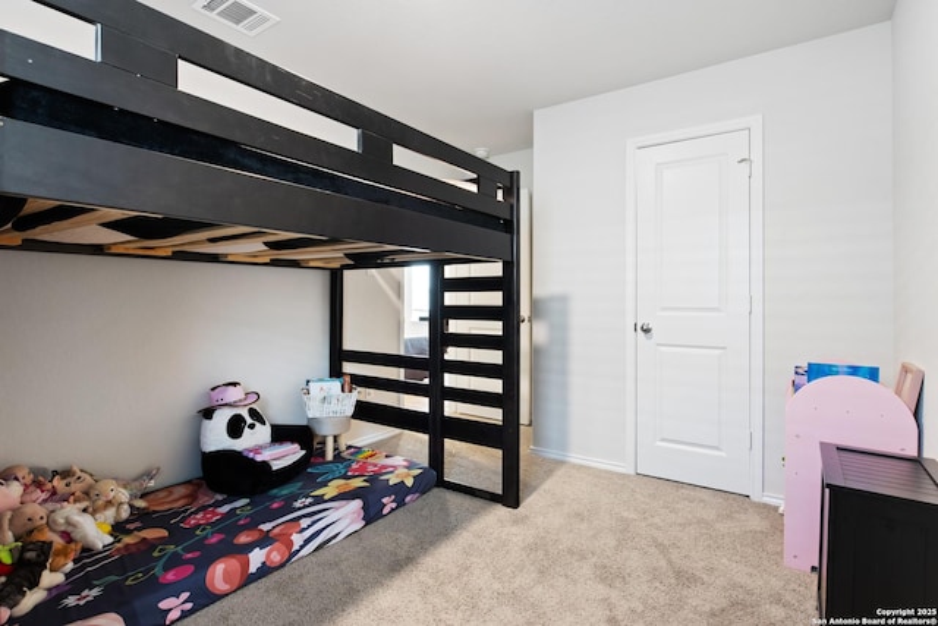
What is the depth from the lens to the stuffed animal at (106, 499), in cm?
190.2
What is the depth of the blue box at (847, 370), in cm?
200.2
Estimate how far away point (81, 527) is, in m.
1.71
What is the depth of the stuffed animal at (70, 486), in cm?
187.2
